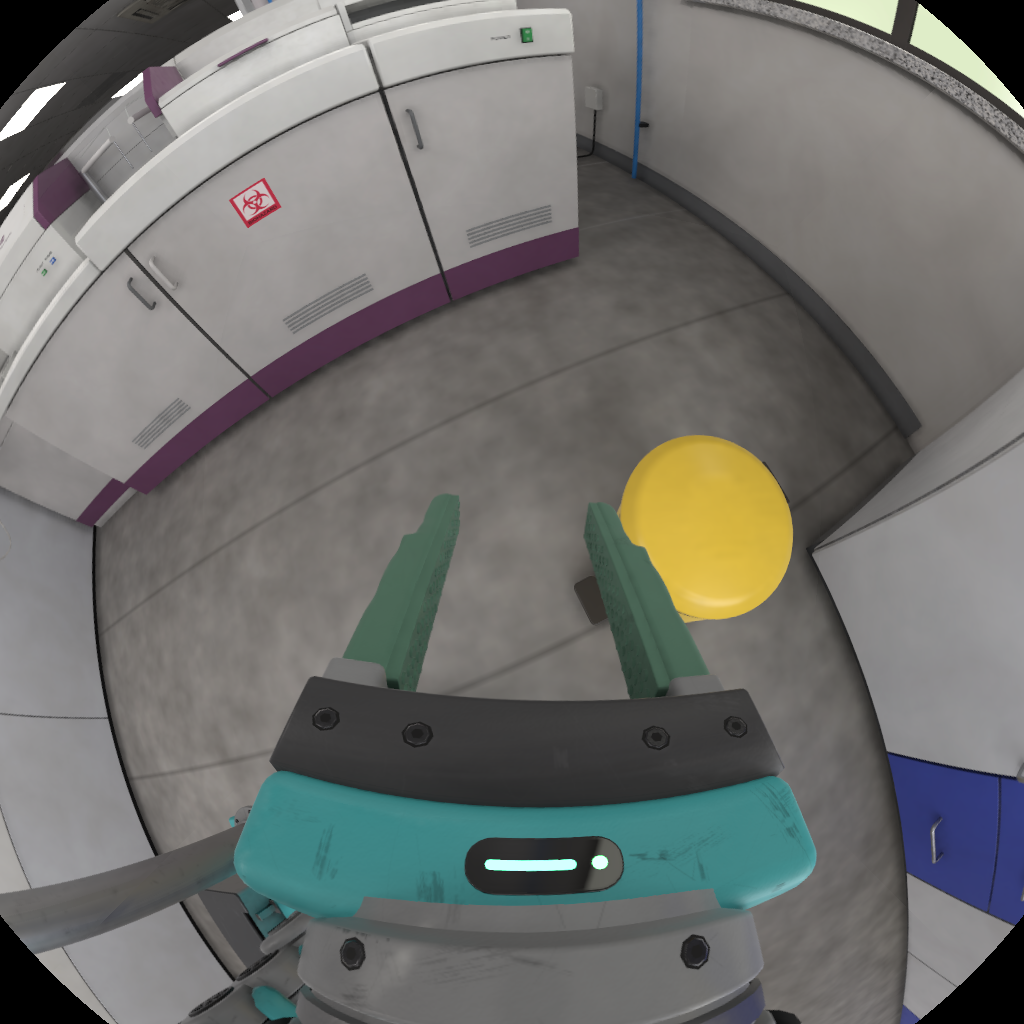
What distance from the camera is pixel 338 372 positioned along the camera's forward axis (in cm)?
108.5

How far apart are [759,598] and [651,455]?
233mm

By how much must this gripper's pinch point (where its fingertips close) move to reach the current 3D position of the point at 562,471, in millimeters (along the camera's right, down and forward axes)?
(111, -94, 722)

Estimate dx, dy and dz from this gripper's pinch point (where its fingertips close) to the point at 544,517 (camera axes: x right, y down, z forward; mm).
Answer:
(67, 10, 693)

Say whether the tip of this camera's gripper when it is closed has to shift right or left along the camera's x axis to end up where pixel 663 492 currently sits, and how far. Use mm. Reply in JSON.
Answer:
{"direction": "right", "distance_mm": 180}

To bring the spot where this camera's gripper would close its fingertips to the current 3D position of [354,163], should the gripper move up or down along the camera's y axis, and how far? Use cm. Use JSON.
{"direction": "up", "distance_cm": 77.0}

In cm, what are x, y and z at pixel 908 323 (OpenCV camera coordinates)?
(112.8, -53.6, 60.9)

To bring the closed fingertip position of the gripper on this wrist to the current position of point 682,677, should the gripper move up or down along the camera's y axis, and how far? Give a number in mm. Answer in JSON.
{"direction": "down", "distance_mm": 34}

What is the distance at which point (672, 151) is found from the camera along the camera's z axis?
1033mm

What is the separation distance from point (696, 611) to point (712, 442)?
0.224 meters

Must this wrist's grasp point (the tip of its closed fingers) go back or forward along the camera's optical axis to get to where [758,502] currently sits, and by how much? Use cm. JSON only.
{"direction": "forward", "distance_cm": 26.1}

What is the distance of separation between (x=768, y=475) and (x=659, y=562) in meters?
0.205

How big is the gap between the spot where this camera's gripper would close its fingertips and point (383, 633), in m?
0.094

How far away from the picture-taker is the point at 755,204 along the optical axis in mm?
890

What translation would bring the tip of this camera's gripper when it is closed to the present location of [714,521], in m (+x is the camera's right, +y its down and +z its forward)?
(0.237, 0.010, 0.258)

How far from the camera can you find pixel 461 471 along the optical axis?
36.26 inches

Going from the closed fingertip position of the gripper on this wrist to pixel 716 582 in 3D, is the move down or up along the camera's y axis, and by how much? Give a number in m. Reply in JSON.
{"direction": "down", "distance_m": 0.081}

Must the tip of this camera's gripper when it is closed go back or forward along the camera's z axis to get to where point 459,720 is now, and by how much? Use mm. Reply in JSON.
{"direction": "back", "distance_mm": 113}

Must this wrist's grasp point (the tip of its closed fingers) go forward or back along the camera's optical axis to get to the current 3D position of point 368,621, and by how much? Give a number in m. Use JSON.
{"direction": "back", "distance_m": 0.080}

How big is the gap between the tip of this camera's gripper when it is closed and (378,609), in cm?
8.8
